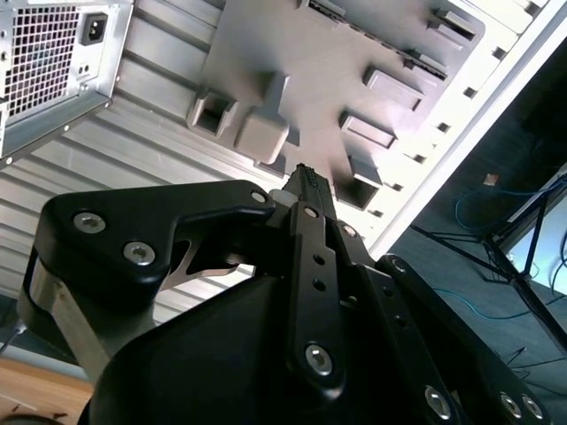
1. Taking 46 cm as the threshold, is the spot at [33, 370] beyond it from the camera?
Yep
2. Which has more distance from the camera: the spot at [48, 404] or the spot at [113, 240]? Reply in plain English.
Between the spot at [113, 240] and the spot at [48, 404], the more distant from the lens is the spot at [48, 404].
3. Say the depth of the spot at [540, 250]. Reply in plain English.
The depth at the spot at [540, 250] is 129.3 cm.
